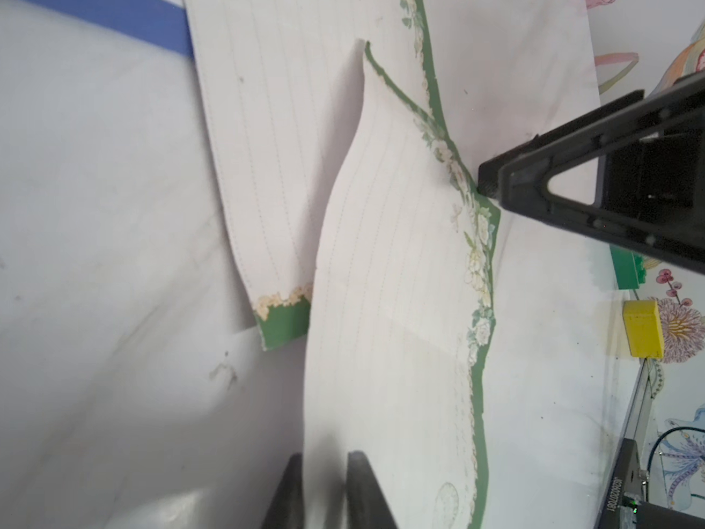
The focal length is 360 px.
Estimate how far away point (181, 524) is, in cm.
7.8
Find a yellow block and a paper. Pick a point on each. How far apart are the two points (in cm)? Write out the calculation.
Yellow block: pixel (641, 315), depth ~ 42.1 cm
Paper: pixel (284, 18), depth ~ 10.6 cm
Offset across the image ~ 39.6 cm
Depth offset = 42.1 - 10.6 = 31.5 cm
Distance = sqrt(offset across the image**2 + depth offset**2) = sqrt(39.6**2 + 31.5**2) = 50.6 cm
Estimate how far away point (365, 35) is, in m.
0.132
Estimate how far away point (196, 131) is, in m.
0.085
